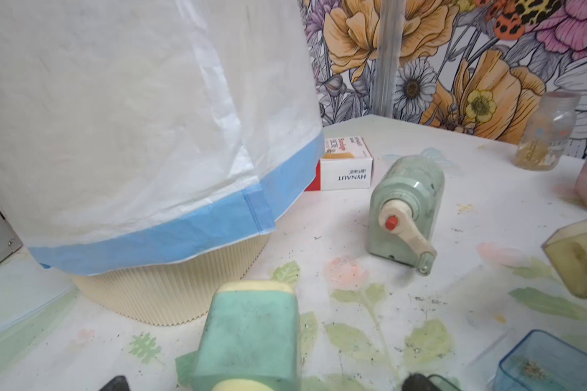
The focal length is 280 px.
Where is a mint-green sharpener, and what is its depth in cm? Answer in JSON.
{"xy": [244, 374], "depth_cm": 13.4}
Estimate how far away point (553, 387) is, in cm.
18.7
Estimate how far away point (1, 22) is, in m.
0.120
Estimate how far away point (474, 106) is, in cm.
59.6
